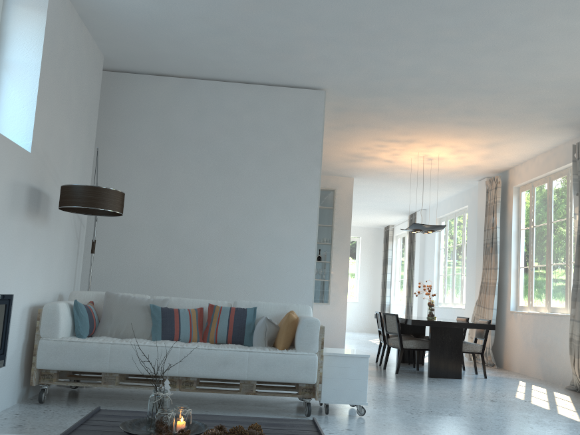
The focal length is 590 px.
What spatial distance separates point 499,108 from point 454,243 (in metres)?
5.93

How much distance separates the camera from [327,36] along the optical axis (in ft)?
17.3

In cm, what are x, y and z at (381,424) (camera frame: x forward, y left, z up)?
(445, -70, -157)

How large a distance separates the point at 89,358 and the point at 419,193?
29.7 ft

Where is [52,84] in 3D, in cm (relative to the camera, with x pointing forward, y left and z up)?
(465, 186, 104)

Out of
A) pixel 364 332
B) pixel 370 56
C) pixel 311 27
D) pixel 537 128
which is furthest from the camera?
pixel 364 332

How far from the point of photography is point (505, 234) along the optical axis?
381 inches

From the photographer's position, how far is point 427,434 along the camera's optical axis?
13.7 feet

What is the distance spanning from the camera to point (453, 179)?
35.2 ft

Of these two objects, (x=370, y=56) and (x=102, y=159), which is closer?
(x=370, y=56)

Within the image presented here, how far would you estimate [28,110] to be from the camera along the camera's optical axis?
171 inches

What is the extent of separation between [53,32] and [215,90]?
212 cm

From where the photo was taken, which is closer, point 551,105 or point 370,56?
point 370,56

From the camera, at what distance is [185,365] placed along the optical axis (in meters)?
4.43

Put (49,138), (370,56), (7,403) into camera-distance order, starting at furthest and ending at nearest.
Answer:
(370,56) → (49,138) → (7,403)

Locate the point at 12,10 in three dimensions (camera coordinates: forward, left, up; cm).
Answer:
(443, 206, 154)

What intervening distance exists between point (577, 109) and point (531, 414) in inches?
137

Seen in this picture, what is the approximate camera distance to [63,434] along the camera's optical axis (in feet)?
8.93

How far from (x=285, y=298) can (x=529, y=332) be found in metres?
4.34

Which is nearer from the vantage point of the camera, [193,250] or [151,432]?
[151,432]

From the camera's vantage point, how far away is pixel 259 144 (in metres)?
6.43

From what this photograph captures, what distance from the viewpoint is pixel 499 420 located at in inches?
193

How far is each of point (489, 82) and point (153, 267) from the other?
3.97 meters
